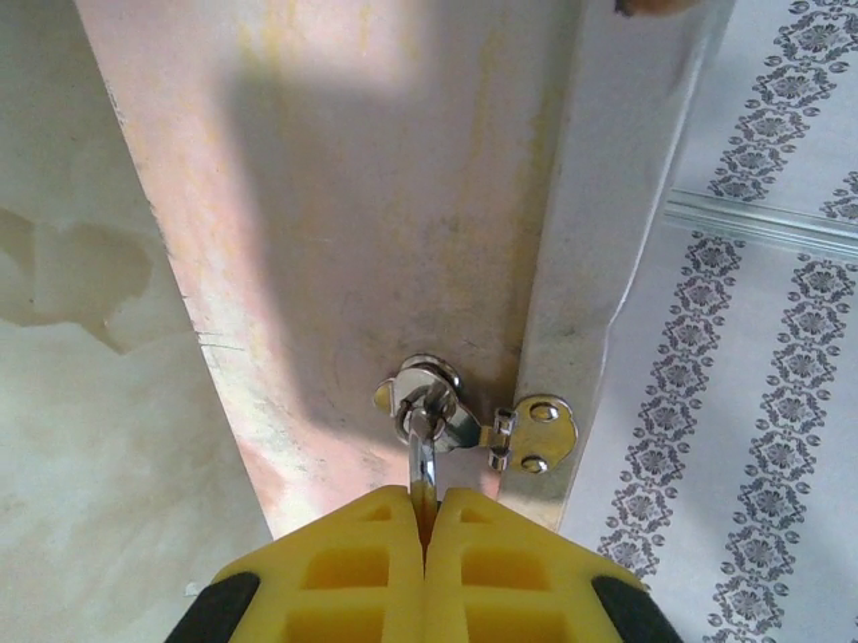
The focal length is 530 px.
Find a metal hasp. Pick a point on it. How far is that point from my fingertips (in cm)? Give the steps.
Where the fingertips would meet: pixel (424, 518), depth: about 9.4 cm
Metal hasp: pixel (531, 436), depth: about 9.0 cm
Ahead = object depth - fingertip depth = 9.0 - 9.4 = -0.4 cm
Right of the fingertips: about 1.8 cm
Down from the fingertips: about -1.5 cm
Distance = sqrt(ahead^2 + right^2 + down^2) = sqrt((-0.4)^2 + 1.8^2 + (-1.5)^2) = 2.4 cm
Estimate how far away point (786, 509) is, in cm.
62.1
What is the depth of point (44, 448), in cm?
12.0
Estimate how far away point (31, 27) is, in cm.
9.4
